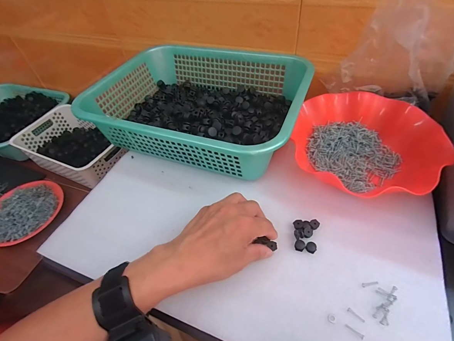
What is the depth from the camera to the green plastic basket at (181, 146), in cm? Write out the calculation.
Edges: (84, 90), (287, 140)
Physical size across the view ≈ 40.7 cm
Size in the image = √((287 - 84)² + (140 - 90)²) = 209 px
Focal length ≈ 260 px
Depth = focal length · physical size / size in the image = 260 · 40.7 / 209 = 50.6 cm
